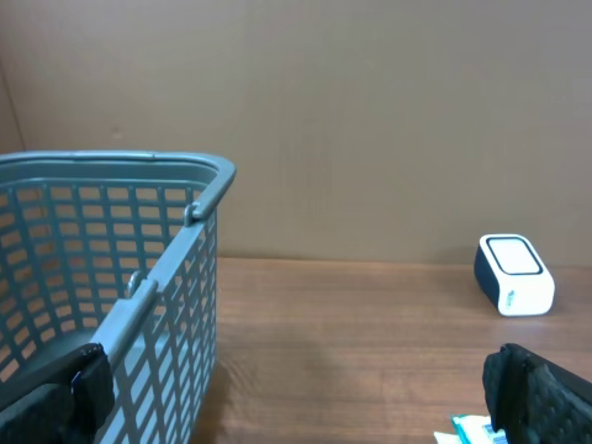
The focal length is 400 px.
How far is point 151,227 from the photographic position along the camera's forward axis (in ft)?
1.677

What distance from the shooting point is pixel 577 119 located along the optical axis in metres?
0.633

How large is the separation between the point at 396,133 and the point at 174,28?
0.395m

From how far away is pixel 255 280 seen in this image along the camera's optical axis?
72.3cm

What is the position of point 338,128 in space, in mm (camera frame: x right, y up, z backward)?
(72, 157, -678)

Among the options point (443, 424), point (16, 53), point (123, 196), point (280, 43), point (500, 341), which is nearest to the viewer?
point (443, 424)

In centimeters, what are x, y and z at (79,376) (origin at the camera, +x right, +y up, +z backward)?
(-4.5, -3.2, -8.3)

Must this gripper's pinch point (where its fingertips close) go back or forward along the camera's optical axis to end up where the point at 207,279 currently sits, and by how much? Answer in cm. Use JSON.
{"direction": "forward", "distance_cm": 29.9}

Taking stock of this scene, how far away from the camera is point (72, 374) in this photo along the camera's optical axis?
0.081 metres

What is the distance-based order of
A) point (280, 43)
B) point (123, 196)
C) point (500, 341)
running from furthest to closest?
point (280, 43)
point (500, 341)
point (123, 196)

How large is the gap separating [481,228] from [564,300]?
0.176 m

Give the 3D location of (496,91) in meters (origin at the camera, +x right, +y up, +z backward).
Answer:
(0.320, 0.207, -0.628)

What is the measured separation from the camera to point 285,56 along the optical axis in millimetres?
636

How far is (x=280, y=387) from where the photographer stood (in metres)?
0.506

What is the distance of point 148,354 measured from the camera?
25.4 centimetres

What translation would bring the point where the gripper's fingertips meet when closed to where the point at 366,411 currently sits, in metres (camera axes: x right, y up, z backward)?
(0.083, -0.191, -0.376)

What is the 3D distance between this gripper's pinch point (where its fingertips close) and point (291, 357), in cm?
48.4

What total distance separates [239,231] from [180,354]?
45.2 cm

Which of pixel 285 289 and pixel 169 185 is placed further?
pixel 285 289

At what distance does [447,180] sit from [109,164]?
535 millimetres

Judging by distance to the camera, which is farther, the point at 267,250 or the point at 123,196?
the point at 267,250

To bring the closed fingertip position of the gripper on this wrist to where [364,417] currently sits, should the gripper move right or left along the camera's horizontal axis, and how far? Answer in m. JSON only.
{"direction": "right", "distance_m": 0.079}

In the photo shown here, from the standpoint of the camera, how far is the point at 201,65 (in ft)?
2.148

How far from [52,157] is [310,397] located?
41.9cm

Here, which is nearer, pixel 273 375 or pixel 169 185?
pixel 169 185

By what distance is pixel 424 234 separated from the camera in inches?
29.39

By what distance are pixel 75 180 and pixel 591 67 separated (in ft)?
2.453
